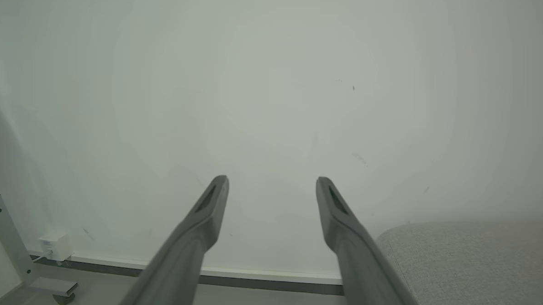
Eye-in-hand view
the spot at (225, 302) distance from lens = 64.5 centimetres.
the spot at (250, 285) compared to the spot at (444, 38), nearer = The spot at (444, 38).
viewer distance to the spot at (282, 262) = 64.9 centimetres.
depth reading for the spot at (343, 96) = 50.2 centimetres.
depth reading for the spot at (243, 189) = 60.5 centimetres.
